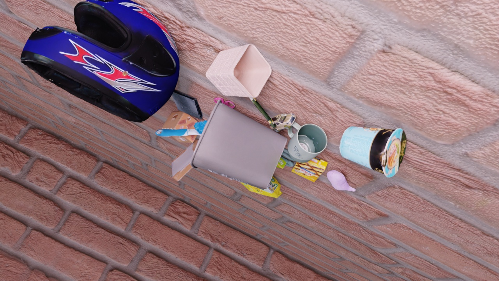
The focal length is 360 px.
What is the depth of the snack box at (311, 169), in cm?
116.7
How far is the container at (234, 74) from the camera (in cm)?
80.9
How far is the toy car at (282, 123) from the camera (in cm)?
96.2
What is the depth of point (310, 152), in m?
0.93
